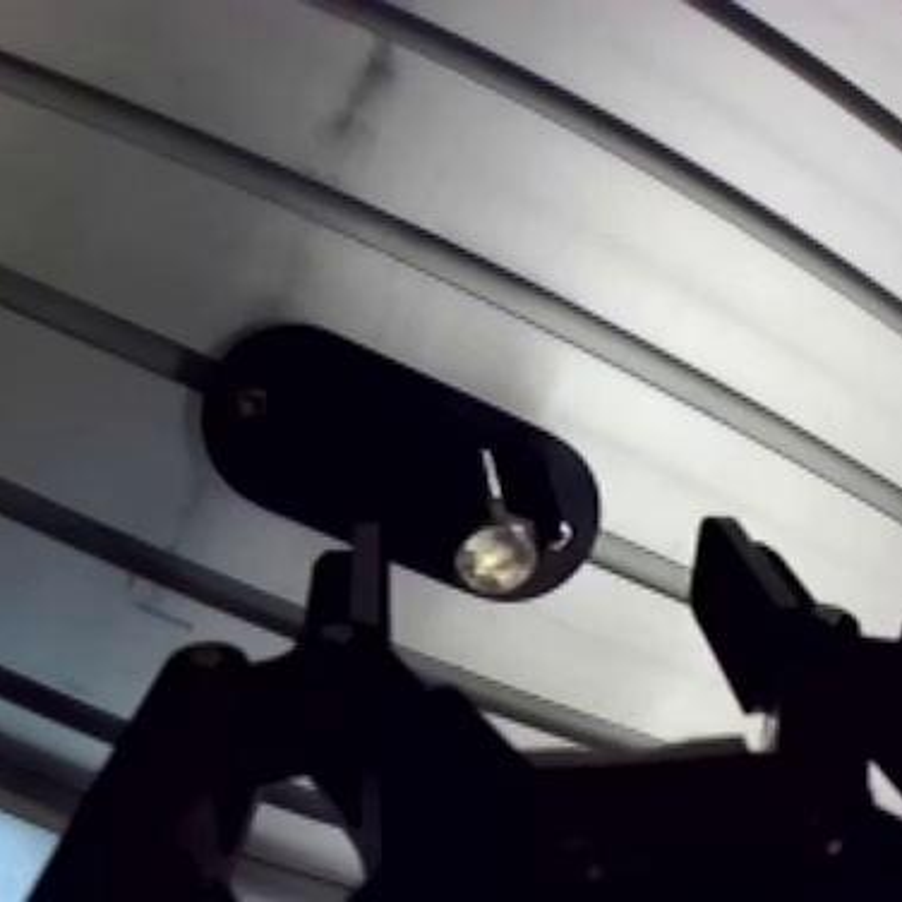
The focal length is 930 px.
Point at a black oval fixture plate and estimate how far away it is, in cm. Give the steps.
Location: (344, 440)
Edge pixels: (210, 381), (589, 550)
Size in the image = sqrt((589 - 210)^2 + (550 - 381)^2) = 415 px
Real size ≈ 10.4 cm
Depth = focal length * real size / size in the image = 930 * 10.4 / 415 = 23.3 cm
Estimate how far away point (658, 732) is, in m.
0.256
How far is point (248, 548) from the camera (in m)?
0.232
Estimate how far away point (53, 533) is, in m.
0.229
